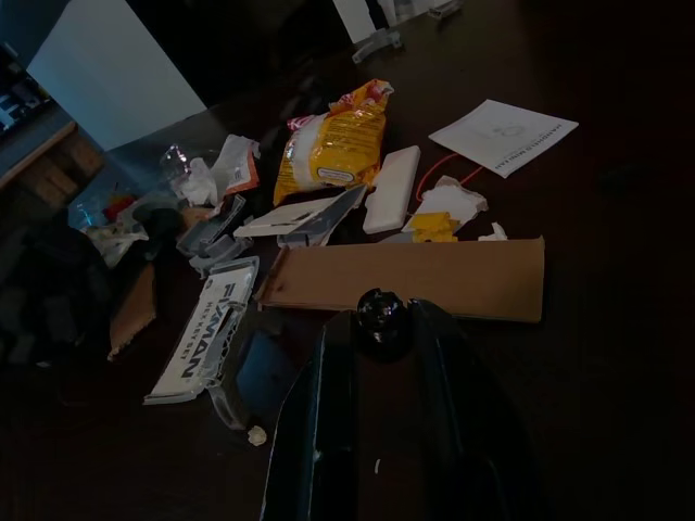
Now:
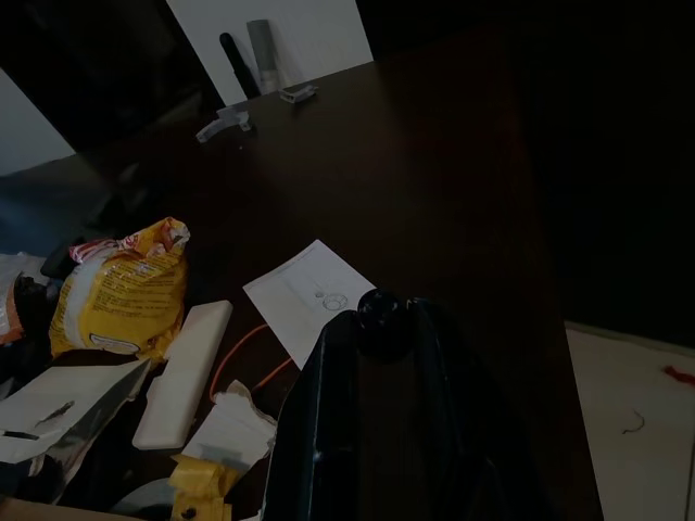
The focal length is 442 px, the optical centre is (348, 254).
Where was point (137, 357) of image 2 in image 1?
[348, 190]
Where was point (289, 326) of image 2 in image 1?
[476, 149]
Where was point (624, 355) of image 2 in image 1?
out of view
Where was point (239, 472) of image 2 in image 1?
[456, 225]
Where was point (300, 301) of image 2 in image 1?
[481, 135]
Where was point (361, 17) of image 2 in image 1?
out of view
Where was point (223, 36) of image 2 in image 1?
out of view
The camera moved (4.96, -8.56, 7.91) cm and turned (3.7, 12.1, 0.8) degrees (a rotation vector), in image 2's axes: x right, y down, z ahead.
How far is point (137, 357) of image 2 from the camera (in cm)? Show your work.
Match in image 1: (348, 190)
Lens distortion: small
With the camera's turn undone = (348, 190) rotated by (-3.7, -12.1, -0.8) degrees = (253, 219)
Disparity in y = 219 - 357 = -138 px
Pixels from centre = 219 - 254 = -35 px
Depth = (focal length * move down - pixels from centre * move ahead) / disparity = (442 * (-8.56) - (-35) * 7.91) / (-138) = (-3783.52 - (-276.85)) / (-138) = -3506.67 / (-138) = 25.4 cm
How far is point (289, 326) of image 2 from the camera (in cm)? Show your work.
Match in image 1: (476, 149)
Lens distortion: small
With the camera's turn undone = (476, 149) rotated by (-3.7, -12.1, -0.8) degrees = (377, 181)
Disparity in y = 181 - 326 = -145 px
Pixels from centre = 181 - 254 = -73 px
Depth = (focal length * move down - pixels from centre * move ahead) / disparity = (442 * (-8.56) - (-73) * 7.91) / (-145) = (-3783.52 - (-577.43)) / (-145) = -3206.09 / (-145) = 22.1 cm
